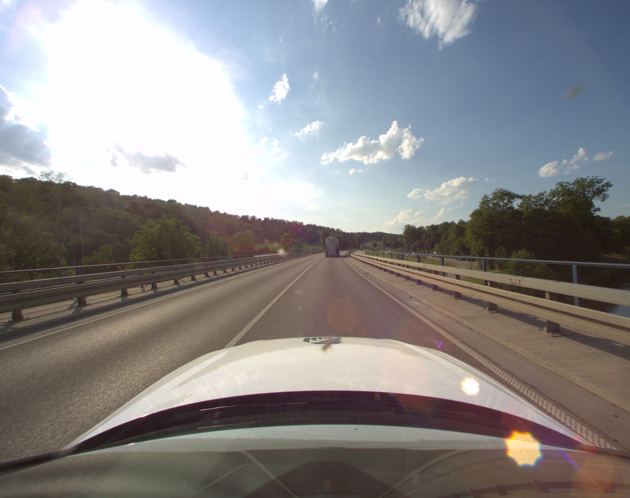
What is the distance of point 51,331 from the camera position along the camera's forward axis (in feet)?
15.1

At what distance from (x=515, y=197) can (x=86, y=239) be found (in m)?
87.8

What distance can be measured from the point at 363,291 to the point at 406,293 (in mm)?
1461

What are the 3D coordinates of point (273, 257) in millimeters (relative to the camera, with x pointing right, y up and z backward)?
(-5261, -1096, -27059)

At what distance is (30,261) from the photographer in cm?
3275

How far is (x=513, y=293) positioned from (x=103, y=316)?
8724mm

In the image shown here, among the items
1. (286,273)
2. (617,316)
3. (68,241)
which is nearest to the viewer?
(617,316)

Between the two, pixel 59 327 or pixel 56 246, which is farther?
pixel 56 246

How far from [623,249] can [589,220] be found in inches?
1392

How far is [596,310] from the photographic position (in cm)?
285

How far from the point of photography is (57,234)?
31.5 m

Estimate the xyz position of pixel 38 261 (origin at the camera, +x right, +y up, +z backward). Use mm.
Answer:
(-41018, -2001, -34447)

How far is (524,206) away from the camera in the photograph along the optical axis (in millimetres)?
69353

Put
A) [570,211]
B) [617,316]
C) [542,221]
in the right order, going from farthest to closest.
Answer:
[570,211] → [542,221] → [617,316]

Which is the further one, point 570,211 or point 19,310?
point 570,211

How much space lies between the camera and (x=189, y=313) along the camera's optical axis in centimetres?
584

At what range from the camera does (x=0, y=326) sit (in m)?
4.69

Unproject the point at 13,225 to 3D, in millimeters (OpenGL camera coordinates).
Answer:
(-36385, 2621, -28059)

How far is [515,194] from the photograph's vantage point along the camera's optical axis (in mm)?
57435

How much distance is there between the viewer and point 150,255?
3344 cm

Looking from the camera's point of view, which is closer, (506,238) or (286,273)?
(286,273)

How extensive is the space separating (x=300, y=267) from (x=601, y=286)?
60.3ft

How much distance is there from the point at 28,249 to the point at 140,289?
41.6 metres
